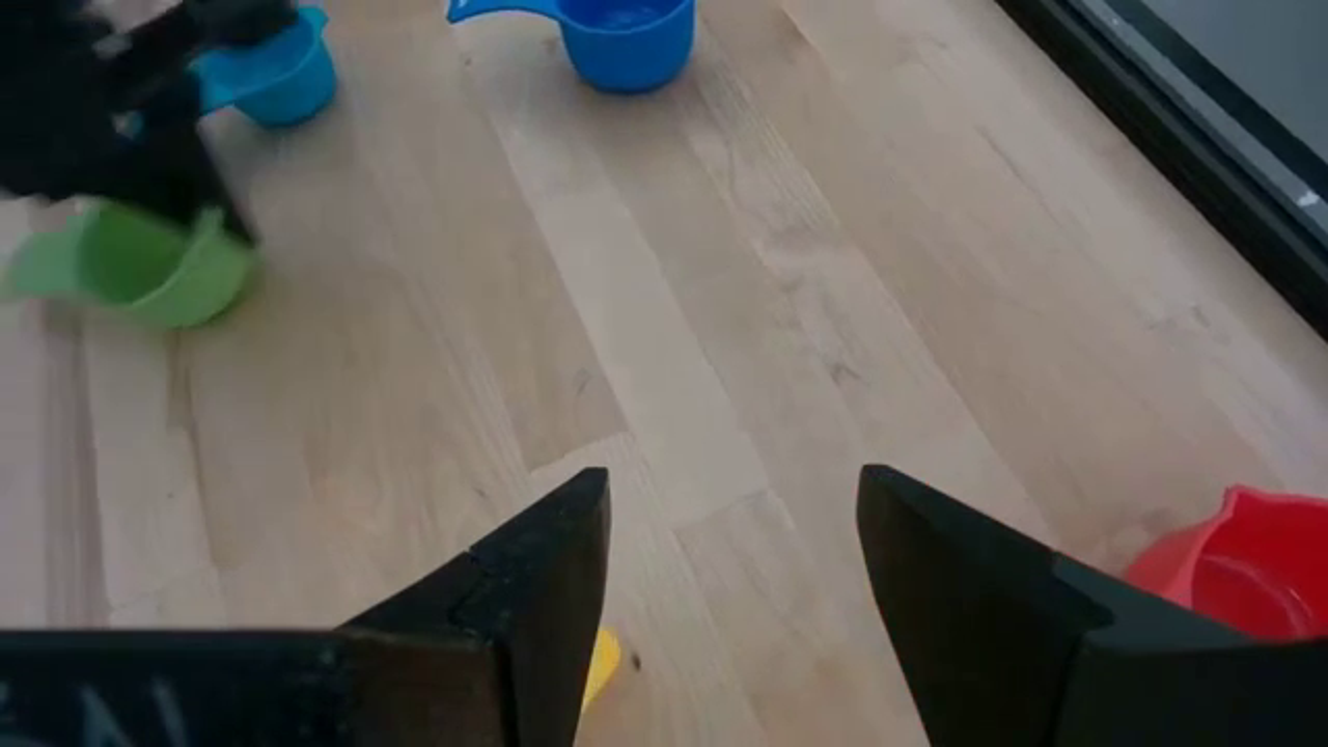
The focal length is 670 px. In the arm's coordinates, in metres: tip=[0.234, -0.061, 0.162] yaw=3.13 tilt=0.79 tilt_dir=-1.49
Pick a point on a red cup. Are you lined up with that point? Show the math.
Red cup: at (1237, 567)
Where the gripper would land if lowered vertically: (733, 608)
Offset right in the picture: about 0.194 m
Offset up in the picture: about 0.014 m
Picture right, in the arm's axes = (cos(yaw), sin(yaw)) = (cos(3.13), sin(3.13)) = (-1.000, 0.012)
Picture up, in the arm's axes = (-sin(yaw), cos(yaw)) = (-0.012, -1.000)
Move = offset right * picture right + offset up * picture up = 0.194 * (-1.000, 0.012) + 0.014 * (-0.012, -1.000) = (-0.194, -0.012) m
New position = tip + move = (0.234, -0.061) + (-0.194, -0.012) = (0.040, -0.073) m
Distance to move = sqrt((-0.194)^2 + (-0.012)^2) = 0.194 m
Lined up (within 0.02 m)? 0.194 >= 0.02, so no
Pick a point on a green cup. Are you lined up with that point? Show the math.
Green cup: at (121, 262)
Where the gripper would land if lowered vertically: (733, 608)
Offset right in the picture: about -0.295 m
Offset up in the picture: about 0.159 m
Picture right, in the arm's axes = (cos(yaw), sin(yaw)) = (cos(3.13), sin(3.13)) = (-1.000, 0.012)
Picture up, in the arm's axes = (-sin(yaw), cos(yaw)) = (-0.012, -1.000)
Move = offset right * picture right + offset up * picture up = -0.295 * (-1.000, 0.012) + 0.159 * (-0.012, -1.000) = (0.293, -0.163) m
New position = tip + move = (0.234, -0.061) + (0.293, -0.163) = (0.527, -0.224) m
Distance to move = sqrt(0.293^2 + (-0.163)^2) = 0.335 m
Lined up (within 0.02 m)? 0.335 >= 0.02, so no
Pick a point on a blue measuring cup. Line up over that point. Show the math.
Blue measuring cup: at (625, 34)
Where the gripper would land if lowered vertically: (733, 608)
Offset right in the picture: about -0.045 m
Offset up in the picture: about 0.270 m
Picture right, in the arm's axes = (cos(yaw), sin(yaw)) = (cos(3.13), sin(3.13)) = (-1.000, 0.012)
Picture up, in the arm's axes = (-sin(yaw), cos(yaw)) = (-0.012, -1.000)
Move = offset right * picture right + offset up * picture up = -0.045 * (-1.000, 0.012) + 0.270 * (-0.012, -1.000) = (0.042, -0.271) m
New position = tip + move = (0.234, -0.061) + (0.042, -0.271) = (0.276, -0.332) m
Distance to move = sqrt(0.042^2 + (-0.271)^2) = 0.274 m
Lined up before moving (within 0.02 m)? 0.274 >= 0.02, so no
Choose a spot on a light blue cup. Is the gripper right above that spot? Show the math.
Light blue cup: at (270, 79)
Where the gripper would land if lowered vertically: (733, 608)
Offset right in the picture: about -0.238 m
Offset up in the picture: about 0.265 m
Picture right, in the arm's axes = (cos(yaw), sin(yaw)) = (cos(3.13), sin(3.13)) = (-1.000, 0.012)
Picture up, in the arm's axes = (-sin(yaw), cos(yaw)) = (-0.012, -1.000)
Move = offset right * picture right + offset up * picture up = -0.238 * (-1.000, 0.012) + 0.265 * (-0.012, -1.000) = (0.235, -0.268) m
New position = tip + move = (0.234, -0.061) + (0.235, -0.268) = (0.469, -0.329) m
Distance to move = sqrt(0.235^2 + (-0.268)^2) = 0.356 m
Lined up (within 0.02 m)? 0.356 >= 0.02, so no
